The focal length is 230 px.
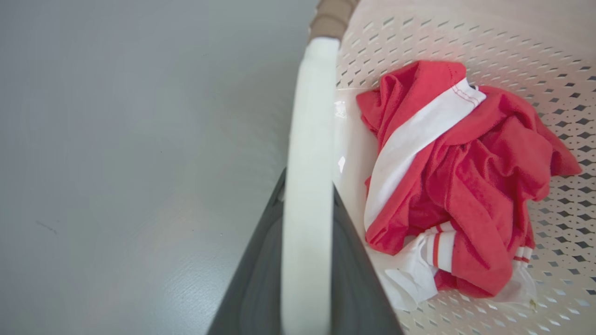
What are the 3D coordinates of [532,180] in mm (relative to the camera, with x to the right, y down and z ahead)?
(151, 13, 138)

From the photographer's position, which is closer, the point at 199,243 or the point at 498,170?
the point at 498,170

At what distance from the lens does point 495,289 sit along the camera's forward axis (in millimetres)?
153

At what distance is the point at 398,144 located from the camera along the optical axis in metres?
0.158

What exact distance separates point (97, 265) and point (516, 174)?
35.1 cm

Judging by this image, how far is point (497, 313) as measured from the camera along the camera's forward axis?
0.541 ft

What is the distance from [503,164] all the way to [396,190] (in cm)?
7.1

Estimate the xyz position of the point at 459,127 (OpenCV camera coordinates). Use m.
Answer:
(0.115, -0.023, 0.158)

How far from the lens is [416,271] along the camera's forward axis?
0.499 ft

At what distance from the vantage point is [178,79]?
0.717 feet

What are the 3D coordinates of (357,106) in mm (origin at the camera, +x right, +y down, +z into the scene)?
(54, -48, 202)

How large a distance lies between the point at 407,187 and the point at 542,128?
0.433 feet

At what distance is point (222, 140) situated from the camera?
8.70 inches

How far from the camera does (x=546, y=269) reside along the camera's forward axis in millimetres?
177

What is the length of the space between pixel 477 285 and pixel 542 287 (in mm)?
86

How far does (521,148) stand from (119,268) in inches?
13.40

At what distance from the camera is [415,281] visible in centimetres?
15.3

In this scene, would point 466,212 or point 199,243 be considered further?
point 199,243

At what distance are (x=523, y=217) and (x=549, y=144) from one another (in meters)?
0.055

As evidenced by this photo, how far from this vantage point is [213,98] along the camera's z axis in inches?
8.70

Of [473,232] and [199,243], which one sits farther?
[199,243]
